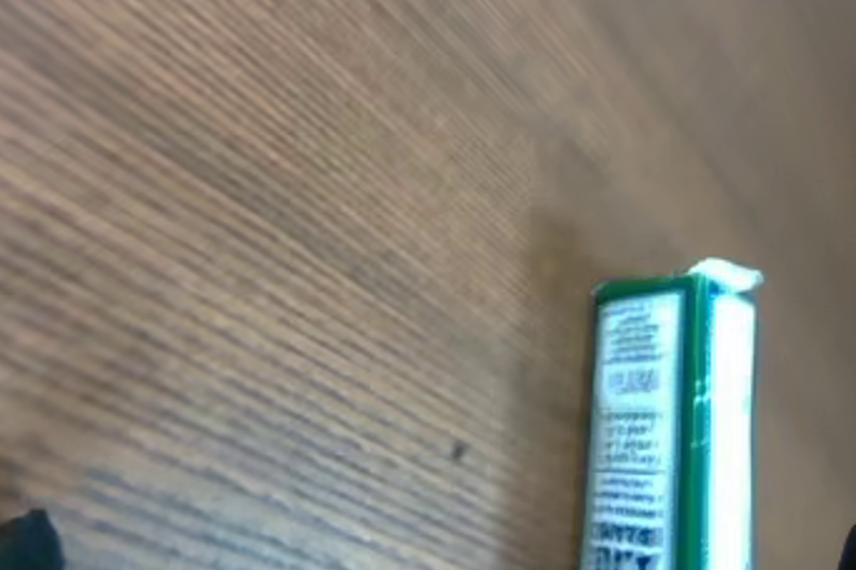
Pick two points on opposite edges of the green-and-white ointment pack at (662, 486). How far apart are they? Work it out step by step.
True span ≈ 3.5 cm
Edge pixels: (586, 486), (751, 488)
Span in the image = sqrt((751 - 586)^2 + (488 - 486)^2) = 165 px
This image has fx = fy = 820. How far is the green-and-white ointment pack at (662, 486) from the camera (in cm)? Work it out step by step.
Depth = focal length * true span / span in the image = 820 * 3.5 / 165 = 17.4 cm
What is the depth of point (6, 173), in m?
0.103
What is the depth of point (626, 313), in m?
0.189
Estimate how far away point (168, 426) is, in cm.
11.5
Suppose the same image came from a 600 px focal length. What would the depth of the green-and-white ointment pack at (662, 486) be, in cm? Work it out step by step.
Depth = focal length * true span / span in the image = 600 * 3.5 / 165 = 12.7 cm
